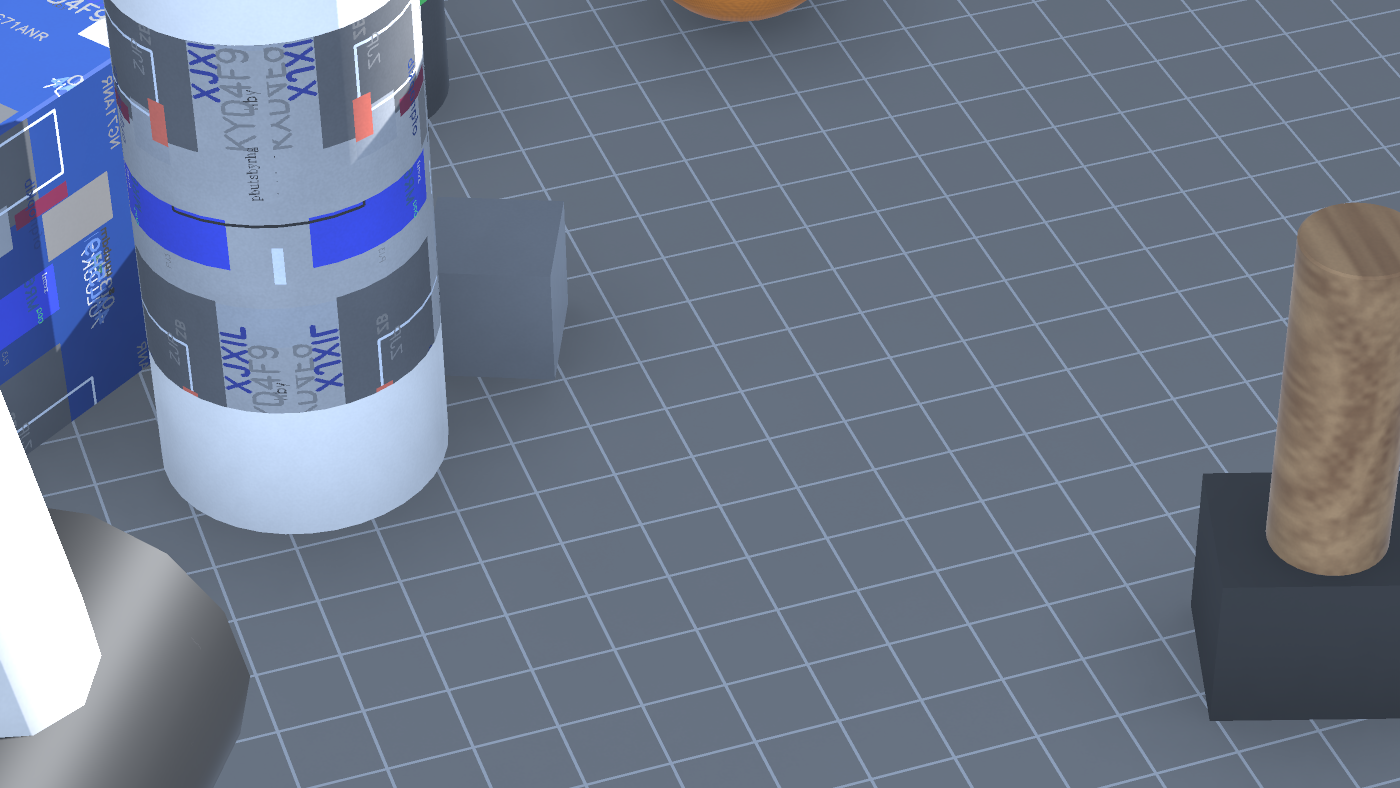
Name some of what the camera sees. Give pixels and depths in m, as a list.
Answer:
- cylinder (1339, 394): 0.865 m

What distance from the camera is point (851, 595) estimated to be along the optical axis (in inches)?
37.79

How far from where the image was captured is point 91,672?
673 millimetres

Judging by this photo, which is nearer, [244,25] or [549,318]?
[244,25]

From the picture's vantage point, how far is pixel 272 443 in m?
0.96

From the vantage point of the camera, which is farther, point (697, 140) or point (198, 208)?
point (697, 140)

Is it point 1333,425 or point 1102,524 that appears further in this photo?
point 1102,524

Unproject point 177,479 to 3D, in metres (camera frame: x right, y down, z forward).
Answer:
(-0.136, 0.022, 0.991)

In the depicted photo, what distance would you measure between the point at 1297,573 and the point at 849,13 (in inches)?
12.96

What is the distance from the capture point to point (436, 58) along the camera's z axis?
3.682 feet

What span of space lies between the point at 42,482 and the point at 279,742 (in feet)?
0.40

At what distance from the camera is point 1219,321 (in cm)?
104.7

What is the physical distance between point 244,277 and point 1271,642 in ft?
0.86

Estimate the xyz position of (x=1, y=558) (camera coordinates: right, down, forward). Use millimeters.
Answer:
(-118, 28, 645)

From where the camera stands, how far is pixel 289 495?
0.97 m

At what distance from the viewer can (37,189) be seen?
97.0cm

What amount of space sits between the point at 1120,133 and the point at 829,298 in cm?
11.8

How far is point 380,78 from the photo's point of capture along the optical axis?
2.988ft
